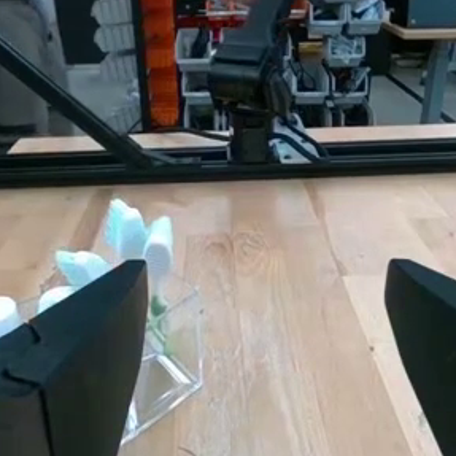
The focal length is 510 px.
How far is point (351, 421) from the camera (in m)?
0.314
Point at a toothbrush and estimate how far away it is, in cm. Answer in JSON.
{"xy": [124, 223], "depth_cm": 22.0}
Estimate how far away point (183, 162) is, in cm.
64.5
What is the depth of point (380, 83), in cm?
394.8
